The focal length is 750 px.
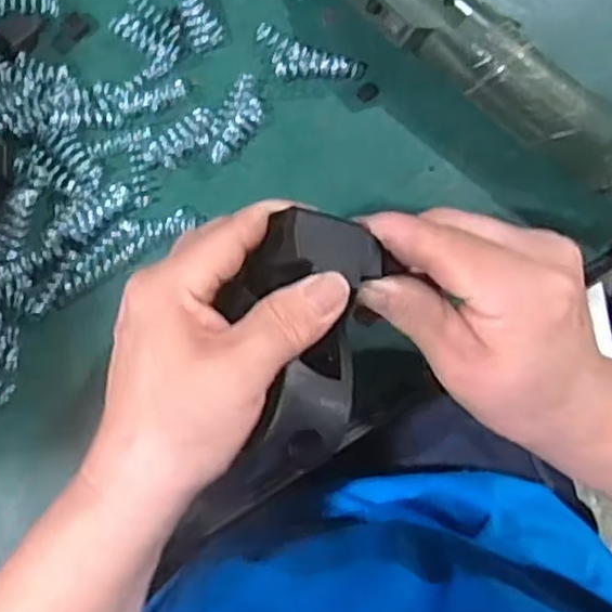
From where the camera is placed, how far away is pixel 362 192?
0.429m

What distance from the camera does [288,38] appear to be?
0.417 metres

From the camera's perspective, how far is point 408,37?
398 mm

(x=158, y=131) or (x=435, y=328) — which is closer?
(x=435, y=328)

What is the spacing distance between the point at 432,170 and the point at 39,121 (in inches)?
8.69

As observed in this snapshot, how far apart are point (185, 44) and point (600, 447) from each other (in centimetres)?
28.5

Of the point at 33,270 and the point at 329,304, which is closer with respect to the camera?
the point at 329,304

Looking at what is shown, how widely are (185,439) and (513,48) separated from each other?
266 mm

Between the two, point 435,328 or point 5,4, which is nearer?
point 435,328

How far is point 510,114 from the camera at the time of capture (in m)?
0.407

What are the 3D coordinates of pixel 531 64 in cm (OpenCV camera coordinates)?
(11.5, -12.6, 39.7)

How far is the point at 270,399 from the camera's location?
292mm

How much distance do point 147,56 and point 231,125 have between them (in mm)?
63

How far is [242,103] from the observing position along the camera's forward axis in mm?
407

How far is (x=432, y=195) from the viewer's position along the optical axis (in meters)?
0.427

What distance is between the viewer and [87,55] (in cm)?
40.7

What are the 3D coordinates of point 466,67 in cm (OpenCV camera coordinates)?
(8.4, -12.8, 40.6)

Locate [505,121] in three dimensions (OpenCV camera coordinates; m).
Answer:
(0.104, -0.100, 0.411)

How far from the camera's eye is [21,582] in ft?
0.941

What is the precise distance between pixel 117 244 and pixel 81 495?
0.506 ft

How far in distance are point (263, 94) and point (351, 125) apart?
5.3cm
